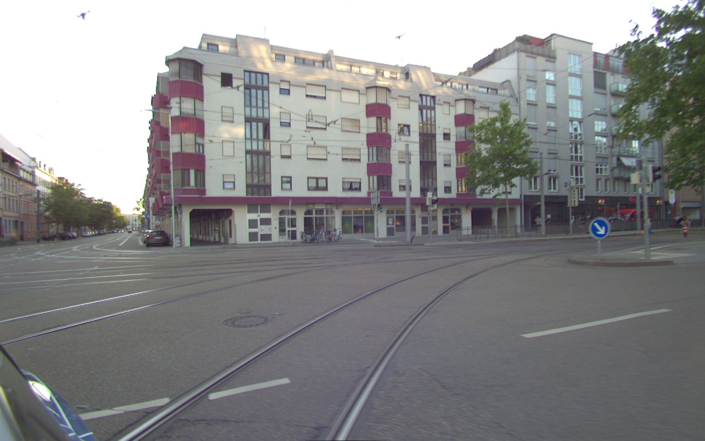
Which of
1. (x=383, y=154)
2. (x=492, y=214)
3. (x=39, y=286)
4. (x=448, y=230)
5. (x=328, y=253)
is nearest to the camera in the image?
(x=39, y=286)

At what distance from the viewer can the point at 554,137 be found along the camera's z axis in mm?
45524

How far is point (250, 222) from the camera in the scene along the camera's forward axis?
31133 mm

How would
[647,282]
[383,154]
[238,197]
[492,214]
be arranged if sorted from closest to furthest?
[647,282] < [238,197] < [383,154] < [492,214]

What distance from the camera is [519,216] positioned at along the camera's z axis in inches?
1691

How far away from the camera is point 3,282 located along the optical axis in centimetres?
1087

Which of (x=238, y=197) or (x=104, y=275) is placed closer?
(x=104, y=275)

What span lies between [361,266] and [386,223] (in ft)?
80.3

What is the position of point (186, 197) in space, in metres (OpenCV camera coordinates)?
(-12.35, -1.61, 28.12)

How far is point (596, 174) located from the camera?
48.4 metres

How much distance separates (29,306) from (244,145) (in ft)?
82.8

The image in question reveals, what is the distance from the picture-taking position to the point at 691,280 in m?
7.78

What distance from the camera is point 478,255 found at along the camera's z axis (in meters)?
14.8

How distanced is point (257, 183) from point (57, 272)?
18967mm

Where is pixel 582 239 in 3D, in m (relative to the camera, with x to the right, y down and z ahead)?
(14.72, 1.21, 22.88)

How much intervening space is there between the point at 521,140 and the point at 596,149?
29.7m

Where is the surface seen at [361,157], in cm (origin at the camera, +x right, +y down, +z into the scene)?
(133, -575, 3518)

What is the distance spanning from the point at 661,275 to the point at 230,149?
94.4 ft

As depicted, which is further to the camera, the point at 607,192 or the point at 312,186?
the point at 607,192

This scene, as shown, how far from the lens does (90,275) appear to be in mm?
11908

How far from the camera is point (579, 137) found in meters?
47.3

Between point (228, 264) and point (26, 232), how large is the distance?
8053 centimetres

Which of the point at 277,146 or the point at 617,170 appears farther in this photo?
the point at 617,170
